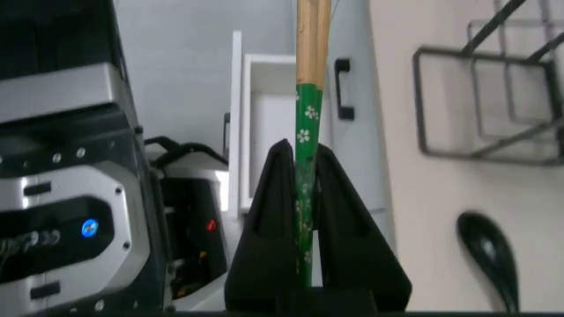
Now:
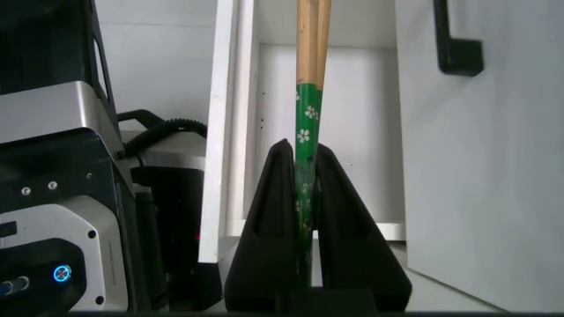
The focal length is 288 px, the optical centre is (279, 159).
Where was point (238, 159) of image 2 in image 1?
[243, 165]
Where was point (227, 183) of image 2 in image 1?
[238, 178]
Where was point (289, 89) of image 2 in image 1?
[271, 122]
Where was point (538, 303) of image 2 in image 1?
[367, 206]
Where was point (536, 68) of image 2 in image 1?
[365, 120]
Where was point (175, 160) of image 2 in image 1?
[189, 172]
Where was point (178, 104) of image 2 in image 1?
[183, 131]
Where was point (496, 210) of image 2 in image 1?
[359, 177]
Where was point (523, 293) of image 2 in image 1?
[365, 205]
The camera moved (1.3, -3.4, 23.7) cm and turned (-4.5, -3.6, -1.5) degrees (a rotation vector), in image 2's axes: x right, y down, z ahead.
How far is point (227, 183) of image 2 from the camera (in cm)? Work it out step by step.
In image 1: (238, 178)
Lens distortion: small
Without the rotation = (238, 178) rotated by (4.5, 3.6, 1.5) degrees = (256, 154)
Shift in x = 256 - 227 = 29 px
Pixels from centre = 256 - 279 = -23 px
Depth = (focal length * move right - pixels from centre * move ahead) / shift = (288 * 1.3 - (-23) * 23.7) / 29 = (374.4 - (-545.1)) / 29 = 919.5 / 29 = 31.7 cm
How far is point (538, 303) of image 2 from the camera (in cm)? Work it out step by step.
In image 1: (367, 206)
Lens distortion: small
Without the rotation = (367, 206) rotated by (4.5, 3.6, 1.5) degrees = (385, 186)
Shift in x = 385 - 538 = -153 px
Pixels from centre = 385 - 279 = 106 px
Depth = (focal length * move right - pixels from centre * move ahead) / shift = (288 * 1.3 - 106 * 23.7) / (-153) = (374.4 - 2512.2) / (-153) = -2137.8 / (-153) = 14.0 cm
